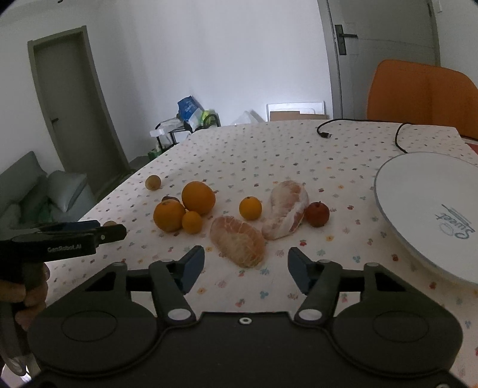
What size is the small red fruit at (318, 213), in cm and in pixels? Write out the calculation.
True size ≈ 2.4 cm
Edge pixels: (309, 224), (325, 205)
Size in the image = √((325 - 309)² + (224 - 205)²) = 25 px
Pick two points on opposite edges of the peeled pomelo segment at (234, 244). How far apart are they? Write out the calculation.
True size ≈ 3.7 cm
Edge pixels: (227, 257), (248, 224)
Size in the image = √((248 - 227)² + (257 - 224)²) = 39 px
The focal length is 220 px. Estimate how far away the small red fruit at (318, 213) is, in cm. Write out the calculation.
Depth = focal length × true size / size in the image = 220 × 2.4 / 25 = 21.1 cm
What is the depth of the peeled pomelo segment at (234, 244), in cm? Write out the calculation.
Depth = focal length × true size / size in the image = 220 × 3.7 / 39 = 20.9 cm
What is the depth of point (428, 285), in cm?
12.8
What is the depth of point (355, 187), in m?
0.252
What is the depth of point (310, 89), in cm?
149.9
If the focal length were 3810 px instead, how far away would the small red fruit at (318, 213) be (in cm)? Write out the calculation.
Depth = focal length × true size / size in the image = 3810 × 2.4 / 25 = 365.8 cm
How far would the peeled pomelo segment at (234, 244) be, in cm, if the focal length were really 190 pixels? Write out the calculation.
Depth = focal length × true size / size in the image = 190 × 3.7 / 39 = 18.0 cm
